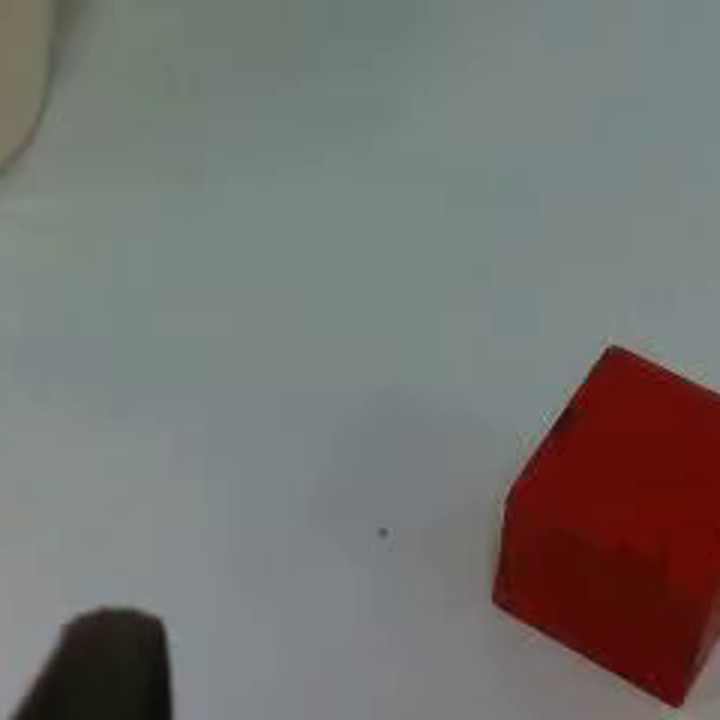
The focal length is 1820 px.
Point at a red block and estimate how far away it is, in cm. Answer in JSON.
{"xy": [649, 520], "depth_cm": 39.8}
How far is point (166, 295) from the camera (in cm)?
51.2
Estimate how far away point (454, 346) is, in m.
0.496
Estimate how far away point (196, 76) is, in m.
0.568
